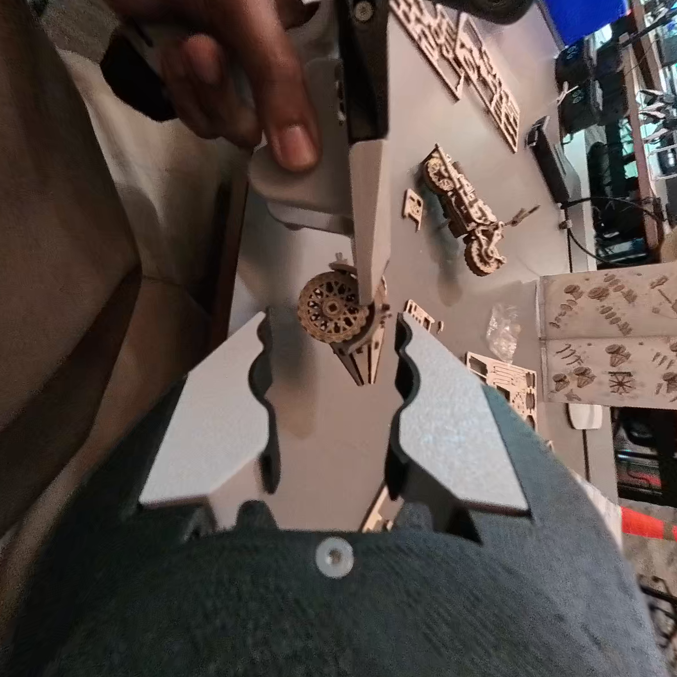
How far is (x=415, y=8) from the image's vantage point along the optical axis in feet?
1.059

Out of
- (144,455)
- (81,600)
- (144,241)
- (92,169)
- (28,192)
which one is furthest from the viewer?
(144,241)

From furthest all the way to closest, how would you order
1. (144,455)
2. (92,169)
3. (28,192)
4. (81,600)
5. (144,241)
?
(144,241) → (92,169) → (28,192) → (144,455) → (81,600)

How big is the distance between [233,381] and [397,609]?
6.5cm

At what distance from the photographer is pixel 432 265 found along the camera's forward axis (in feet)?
0.971

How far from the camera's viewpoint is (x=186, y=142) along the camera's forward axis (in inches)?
10.25

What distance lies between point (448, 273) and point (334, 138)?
0.213m

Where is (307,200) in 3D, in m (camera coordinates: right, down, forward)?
(-0.013, -0.058, 0.133)

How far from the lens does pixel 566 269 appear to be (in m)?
0.549

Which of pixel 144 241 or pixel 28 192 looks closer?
pixel 28 192

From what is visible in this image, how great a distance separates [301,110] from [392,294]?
0.512ft

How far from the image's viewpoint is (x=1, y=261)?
106 millimetres

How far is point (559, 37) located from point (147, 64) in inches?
38.74

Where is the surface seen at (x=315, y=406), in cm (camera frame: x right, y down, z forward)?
(-1.5, 4.3, 19.7)

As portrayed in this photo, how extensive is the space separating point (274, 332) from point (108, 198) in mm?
109

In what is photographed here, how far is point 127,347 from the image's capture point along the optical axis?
0.189 m

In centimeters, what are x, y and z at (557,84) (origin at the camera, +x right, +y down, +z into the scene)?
(44.3, -51.4, 64.6)

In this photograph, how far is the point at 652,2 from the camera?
5.418 feet

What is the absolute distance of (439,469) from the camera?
68 millimetres

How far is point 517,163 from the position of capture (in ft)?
1.505

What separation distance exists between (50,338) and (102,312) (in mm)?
37

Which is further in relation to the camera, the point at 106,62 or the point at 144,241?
the point at 144,241
